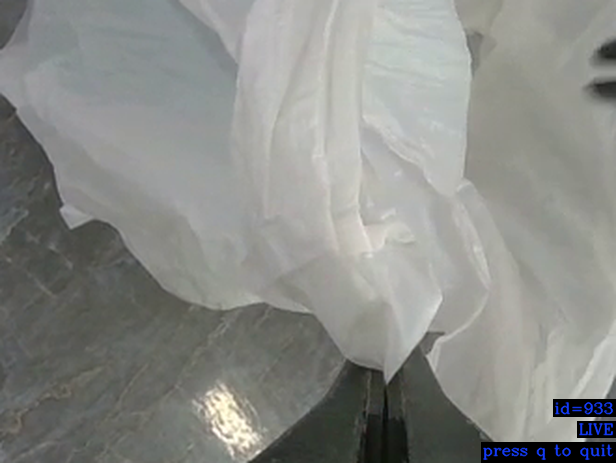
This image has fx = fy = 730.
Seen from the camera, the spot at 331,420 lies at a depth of 0.099 meters.
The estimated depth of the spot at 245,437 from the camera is 0.353 meters.
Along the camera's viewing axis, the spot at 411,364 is 0.126 meters out.
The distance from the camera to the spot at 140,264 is 0.351 meters.
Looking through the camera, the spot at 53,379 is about 0.328 meters away.
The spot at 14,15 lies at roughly 0.353 meters from the camera.
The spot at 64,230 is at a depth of 0.342 meters.
